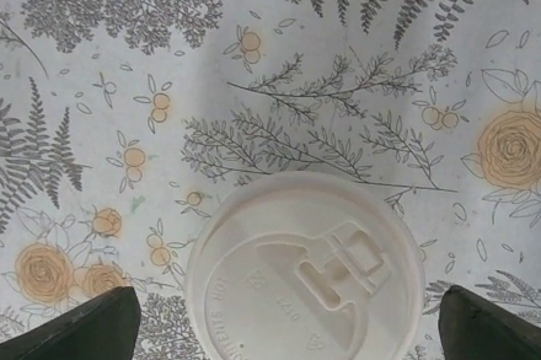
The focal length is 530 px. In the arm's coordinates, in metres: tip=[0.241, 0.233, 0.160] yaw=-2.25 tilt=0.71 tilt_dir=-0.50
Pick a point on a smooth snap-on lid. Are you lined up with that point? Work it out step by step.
Smooth snap-on lid: at (304, 270)
Spot straight below the gripper: (305, 264)
Error right in the image ~ 0.000 m
Error up in the image ~ -0.001 m
Image right, in the arm's axes = (cos(yaw), sin(yaw)) = (cos(-2.25), sin(-2.25)) = (-0.628, -0.778)
Image up, in the arm's axes = (-sin(yaw), cos(yaw)) = (0.778, -0.628)
Move = error right * image right + error up * image up = 0.000 * (-0.628, -0.778) + (-0.001) * (0.778, -0.628) = (-0.001, 0.001) m
Target = tip + move = (0.241, 0.233) + (-0.001, 0.001) = (0.240, 0.234) m
Distance to move = sqrt((-0.001)**2 + 0.001**2) = 0.001 m
Lined up (within 0.02 m)? 0.001 < 0.02, so yes
